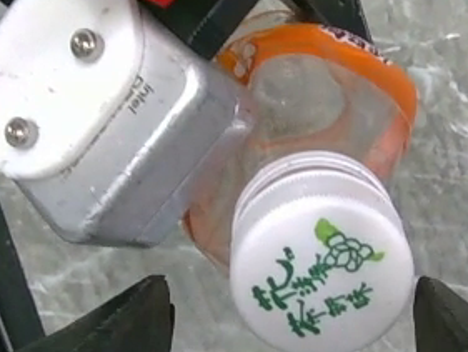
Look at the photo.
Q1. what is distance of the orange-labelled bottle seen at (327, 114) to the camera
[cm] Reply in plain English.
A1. The orange-labelled bottle seen at (327, 114) appears at a camera distance of 13.8 cm.

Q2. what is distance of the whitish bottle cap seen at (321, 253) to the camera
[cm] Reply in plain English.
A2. The whitish bottle cap seen at (321, 253) appears at a camera distance of 10.1 cm.

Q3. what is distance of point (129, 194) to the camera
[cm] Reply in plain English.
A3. Point (129, 194) appears at a camera distance of 12.1 cm.

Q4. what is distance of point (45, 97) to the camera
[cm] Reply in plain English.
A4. Point (45, 97) appears at a camera distance of 12.2 cm.

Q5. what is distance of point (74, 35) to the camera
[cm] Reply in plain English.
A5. Point (74, 35) appears at a camera distance of 11.8 cm.

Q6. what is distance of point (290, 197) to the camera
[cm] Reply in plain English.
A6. Point (290, 197) appears at a camera distance of 10.2 cm.

